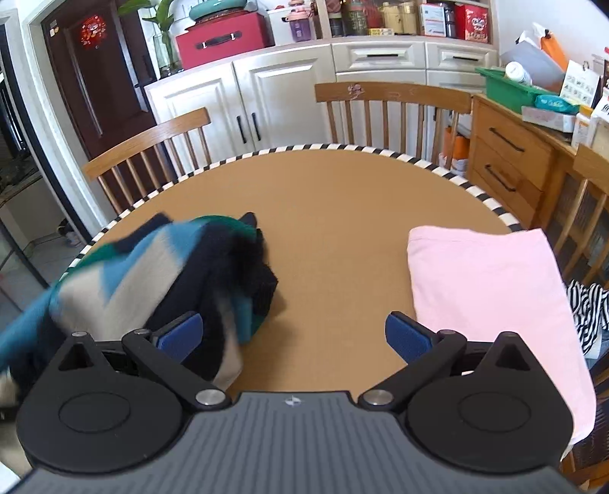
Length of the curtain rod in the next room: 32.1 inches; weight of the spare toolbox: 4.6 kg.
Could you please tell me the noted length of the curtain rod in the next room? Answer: 32.1 inches
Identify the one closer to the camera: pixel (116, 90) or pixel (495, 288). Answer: Pixel (495, 288)
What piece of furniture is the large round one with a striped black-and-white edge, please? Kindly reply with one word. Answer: Table
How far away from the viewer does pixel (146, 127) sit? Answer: 165.9 centimetres
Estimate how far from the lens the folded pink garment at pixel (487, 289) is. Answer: 27.1 centimetres
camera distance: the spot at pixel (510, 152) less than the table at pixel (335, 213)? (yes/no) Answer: No
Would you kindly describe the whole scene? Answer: A round brown surface with a black-and-white striped rim fills the middle of an indoor room, with wooden chairs around it. A bundle of multicoloured striped fabric lies on the left and a flat pink piece of fabric on the right. White cabinets and a wooden drawer unit stand behind, with assorted household items on top.
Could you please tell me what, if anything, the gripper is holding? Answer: Nothing; it's empty.
